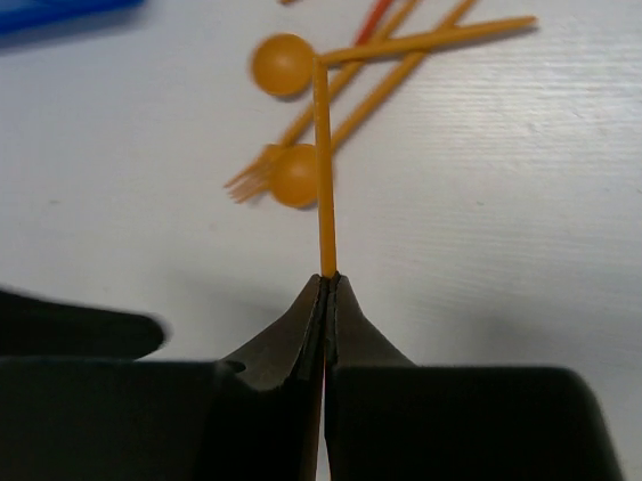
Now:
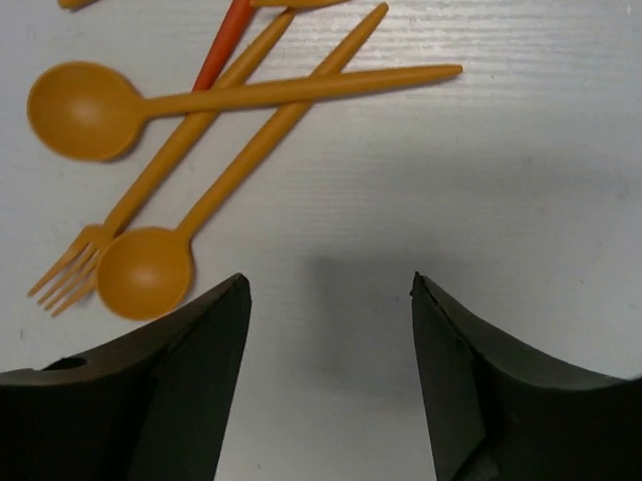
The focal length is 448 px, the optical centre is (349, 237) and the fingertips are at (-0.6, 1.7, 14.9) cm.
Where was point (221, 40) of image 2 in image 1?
[373, 12]
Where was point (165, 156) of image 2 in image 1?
[325, 93]
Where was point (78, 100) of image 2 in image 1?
[277, 57]
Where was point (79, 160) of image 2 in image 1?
[272, 94]
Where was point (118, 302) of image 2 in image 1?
[280, 195]
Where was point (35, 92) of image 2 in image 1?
[254, 51]
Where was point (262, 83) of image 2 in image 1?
[397, 38]
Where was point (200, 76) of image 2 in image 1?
[355, 37]
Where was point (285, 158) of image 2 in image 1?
[405, 93]
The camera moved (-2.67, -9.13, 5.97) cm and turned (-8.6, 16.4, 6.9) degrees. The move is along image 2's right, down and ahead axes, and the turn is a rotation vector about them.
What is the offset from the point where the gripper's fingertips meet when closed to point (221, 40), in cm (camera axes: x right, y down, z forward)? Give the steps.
Same point in image 1: (373, 12)
Lens distortion: small
Corrected for the turn = (373, 12) rotated by (8.6, -16.4, -6.9) degrees = (203, -84)
Shift in y = -84 - 40 = -124 px
Pixels from centre = -84 - 237 = -321 px
Depth = (focal length * move down - pixels from centre * move ahead) / shift = (448 * (-9.13) - (-321) * 5.97) / (-124) = (-4090.24 - (-1916.37)) / (-124) = -2173.87 / (-124) = 17.5 cm
Right of the camera = (x - centre x) * depth / focal length = (221 - 349) * 17.5 / 448 = -5.0 cm
Down from the camera = (y - centre y) * depth / focal length = (40 - 237) * 17.5 / 448 = -7.7 cm
From the fingertips = (right, down, depth) - fingertips = (-5.0, -7.7, 17.5) - (-0.6, 1.7, 14.9) = (-4.4, -9.4, 2.6) cm
Would closing now pinch that exact spot? no
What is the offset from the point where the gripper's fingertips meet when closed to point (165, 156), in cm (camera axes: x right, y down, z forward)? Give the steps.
Same point in image 1: (325, 93)
Lens distortion: small
Corrected for the turn = (325, 93) rotated by (8.6, -16.4, -6.9) degrees = (160, 14)
Shift in y = 14 - 156 = -142 px
Pixels from centre = 14 - 237 = -223 px
Depth = (focal length * move down - pixels from centre * move ahead) / shift = (448 * (-9.13) - (-223) * 5.97) / (-142) = (-4090.24 - (-1331.31)) / (-142) = -2758.93 / (-142) = 19.4 cm
Right of the camera = (x - centre x) * depth / focal length = (165 - 349) * 19.4 / 448 = -8.0 cm
Down from the camera = (y - centre y) * depth / focal length = (156 - 237) * 19.4 / 448 = -3.5 cm
From the fingertips = (right, down, depth) - fingertips = (-8.0, -3.5, 19.4) - (-0.6, 1.7, 14.9) = (-7.4, -5.2, 4.5) cm
Would closing now pinch that exact spot? no
